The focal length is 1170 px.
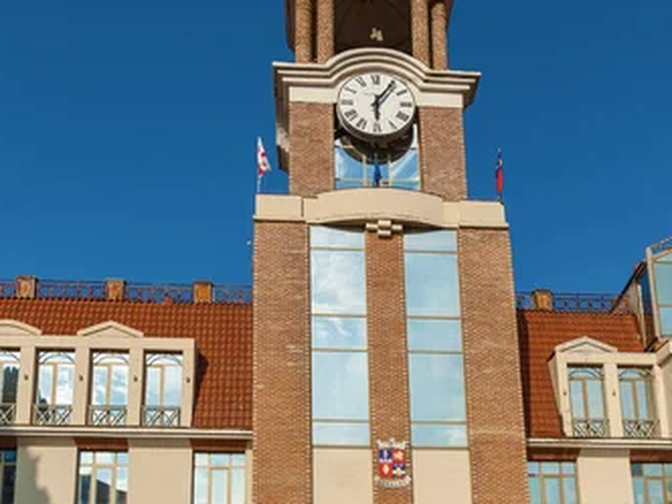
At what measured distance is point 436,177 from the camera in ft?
105

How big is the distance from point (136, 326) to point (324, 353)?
6342 millimetres

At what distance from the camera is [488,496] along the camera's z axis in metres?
28.9

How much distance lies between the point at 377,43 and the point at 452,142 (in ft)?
19.3

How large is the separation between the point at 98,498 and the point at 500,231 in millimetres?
12517

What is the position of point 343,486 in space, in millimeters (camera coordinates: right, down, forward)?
(181, 5739, 28701)

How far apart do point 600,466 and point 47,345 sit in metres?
15.0

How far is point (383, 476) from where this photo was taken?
1133 inches

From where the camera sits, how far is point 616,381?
3212 cm

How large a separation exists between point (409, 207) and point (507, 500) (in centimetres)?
804

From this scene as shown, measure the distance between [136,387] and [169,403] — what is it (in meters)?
0.97

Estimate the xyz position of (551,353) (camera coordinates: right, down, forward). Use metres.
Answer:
(6.22, 2.92, 33.45)

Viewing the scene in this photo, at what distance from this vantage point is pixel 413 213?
31066mm

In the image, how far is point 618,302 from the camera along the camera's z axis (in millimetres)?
36172

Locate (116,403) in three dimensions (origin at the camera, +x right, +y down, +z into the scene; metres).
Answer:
(-5.69, 3.95, 30.93)

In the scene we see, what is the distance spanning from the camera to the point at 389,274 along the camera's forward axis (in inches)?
1213

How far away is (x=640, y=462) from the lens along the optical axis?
31.5m

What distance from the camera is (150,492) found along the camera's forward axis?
30.0 metres
